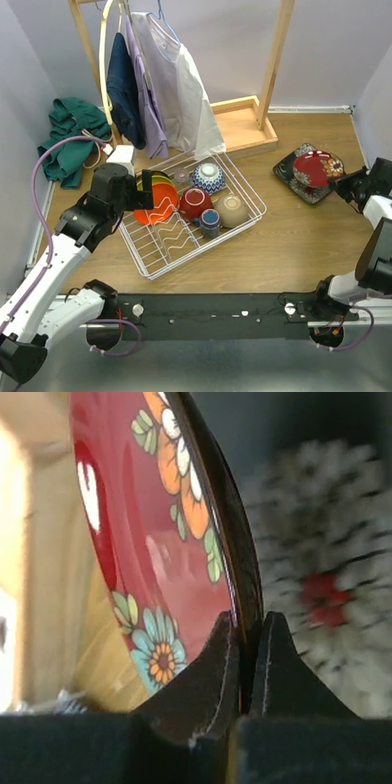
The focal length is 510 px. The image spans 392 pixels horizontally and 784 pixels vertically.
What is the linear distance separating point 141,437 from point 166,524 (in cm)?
3.1

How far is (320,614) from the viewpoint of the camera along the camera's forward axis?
0.223 m

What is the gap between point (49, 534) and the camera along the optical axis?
1.234 feet

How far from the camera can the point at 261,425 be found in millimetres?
221

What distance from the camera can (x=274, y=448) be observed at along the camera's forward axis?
220mm

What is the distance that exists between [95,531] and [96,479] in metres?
0.030

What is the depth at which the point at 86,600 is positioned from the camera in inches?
17.58

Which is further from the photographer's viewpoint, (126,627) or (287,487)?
(126,627)

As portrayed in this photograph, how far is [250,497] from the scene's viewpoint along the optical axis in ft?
0.791

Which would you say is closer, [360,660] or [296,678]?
[296,678]

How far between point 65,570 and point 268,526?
219 mm

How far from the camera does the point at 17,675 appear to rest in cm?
47.1

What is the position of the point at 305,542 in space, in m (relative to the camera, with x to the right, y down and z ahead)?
(0.048, -0.020, 0.221)

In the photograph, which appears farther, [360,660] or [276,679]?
[360,660]

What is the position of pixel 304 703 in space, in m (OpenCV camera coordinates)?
(0.018, 0.019, 0.082)

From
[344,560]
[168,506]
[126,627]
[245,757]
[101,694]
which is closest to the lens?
[245,757]

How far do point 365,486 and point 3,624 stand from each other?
0.499 meters

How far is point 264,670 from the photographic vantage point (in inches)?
3.90

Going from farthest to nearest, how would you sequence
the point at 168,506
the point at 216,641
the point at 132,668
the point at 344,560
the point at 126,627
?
the point at 132,668, the point at 126,627, the point at 344,560, the point at 168,506, the point at 216,641

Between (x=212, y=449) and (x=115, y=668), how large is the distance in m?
0.337

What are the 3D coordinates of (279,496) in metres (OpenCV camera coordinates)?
(0.038, -0.041, 0.226)

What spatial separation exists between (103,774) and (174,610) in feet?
0.562

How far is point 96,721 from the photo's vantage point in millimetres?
37
